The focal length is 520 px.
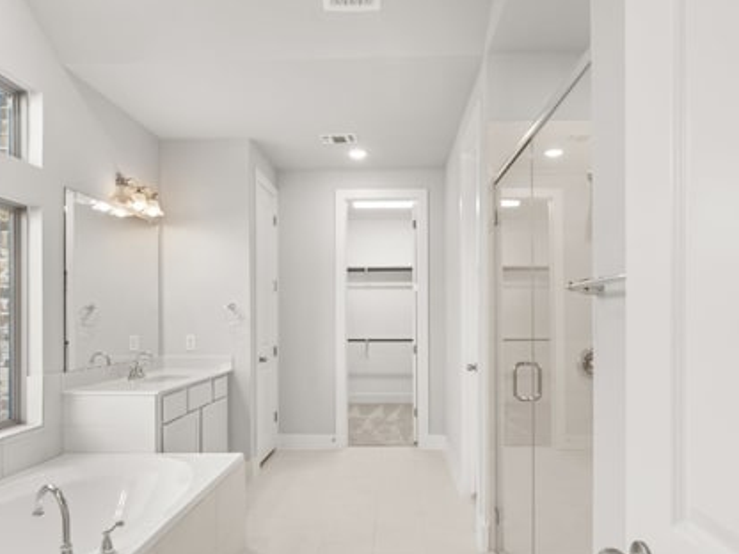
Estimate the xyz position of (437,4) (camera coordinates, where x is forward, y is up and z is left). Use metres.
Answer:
(2.68, 1.35, -0.35)

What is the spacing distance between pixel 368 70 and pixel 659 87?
2553 millimetres

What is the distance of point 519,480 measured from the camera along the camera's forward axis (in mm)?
2084

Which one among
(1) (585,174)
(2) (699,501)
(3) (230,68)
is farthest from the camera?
(3) (230,68)

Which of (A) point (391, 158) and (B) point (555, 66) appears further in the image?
(A) point (391, 158)

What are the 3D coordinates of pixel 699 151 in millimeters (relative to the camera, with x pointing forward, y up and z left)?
(585, 140, -373)

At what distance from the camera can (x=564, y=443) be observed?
5.08 feet

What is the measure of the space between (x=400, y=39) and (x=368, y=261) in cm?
446

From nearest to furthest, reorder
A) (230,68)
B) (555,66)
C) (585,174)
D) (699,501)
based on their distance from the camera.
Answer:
(699,501)
(585,174)
(555,66)
(230,68)

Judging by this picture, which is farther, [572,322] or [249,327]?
[249,327]

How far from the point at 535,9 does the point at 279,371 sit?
3.52m

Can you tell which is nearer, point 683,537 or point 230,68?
point 683,537

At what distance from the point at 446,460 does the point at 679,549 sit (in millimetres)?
3831

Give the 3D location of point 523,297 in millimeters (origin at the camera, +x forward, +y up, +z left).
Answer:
(2010, -84, -604)

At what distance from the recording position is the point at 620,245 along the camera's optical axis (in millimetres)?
1150

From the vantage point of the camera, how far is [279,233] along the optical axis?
4.85 meters

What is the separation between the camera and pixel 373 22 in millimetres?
2792

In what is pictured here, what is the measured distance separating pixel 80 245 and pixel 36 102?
0.78 m

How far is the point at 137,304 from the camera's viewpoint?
3726mm

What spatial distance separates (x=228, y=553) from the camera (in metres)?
2.39

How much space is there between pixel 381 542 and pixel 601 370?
1.99 metres

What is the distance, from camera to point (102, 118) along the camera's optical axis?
3359mm

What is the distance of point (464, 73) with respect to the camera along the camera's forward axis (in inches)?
120
